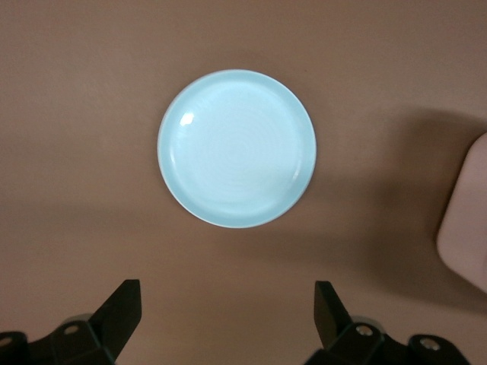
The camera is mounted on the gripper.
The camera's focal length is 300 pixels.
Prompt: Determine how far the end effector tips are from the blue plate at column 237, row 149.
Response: About 22.6 cm from the blue plate at column 237, row 149.

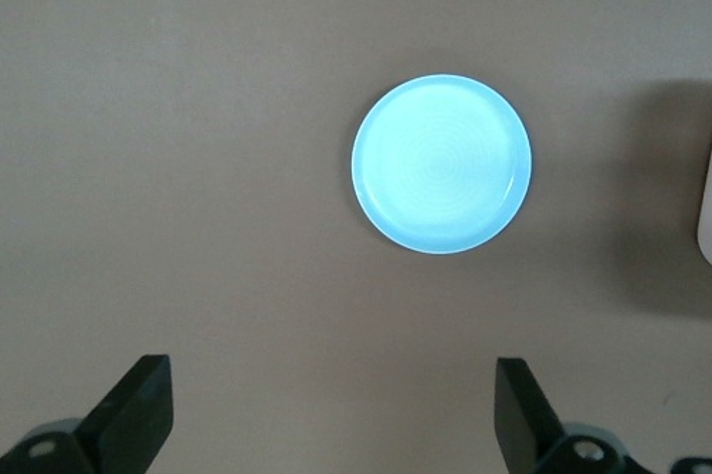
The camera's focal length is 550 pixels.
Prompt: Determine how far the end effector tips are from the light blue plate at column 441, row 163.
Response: About 43.6 cm from the light blue plate at column 441, row 163.

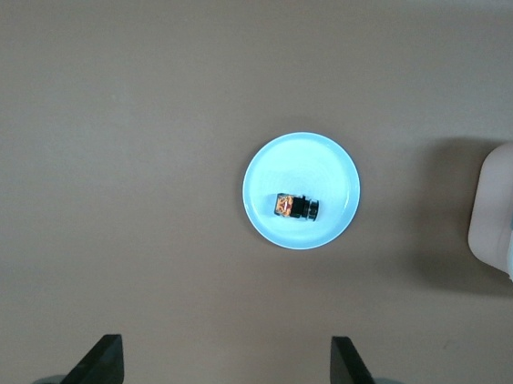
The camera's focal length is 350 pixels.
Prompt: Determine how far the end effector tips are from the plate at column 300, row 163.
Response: About 44.6 cm from the plate at column 300, row 163.

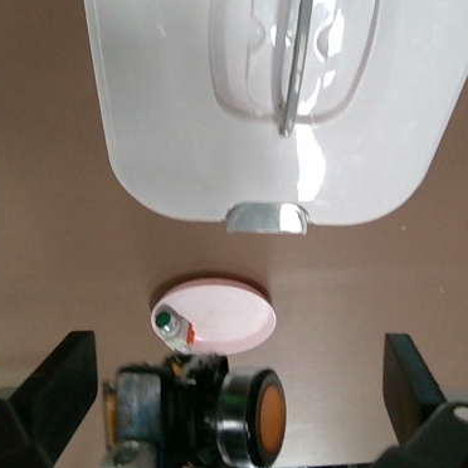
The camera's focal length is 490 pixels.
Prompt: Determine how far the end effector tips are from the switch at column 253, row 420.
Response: About 5.3 cm from the switch at column 253, row 420.

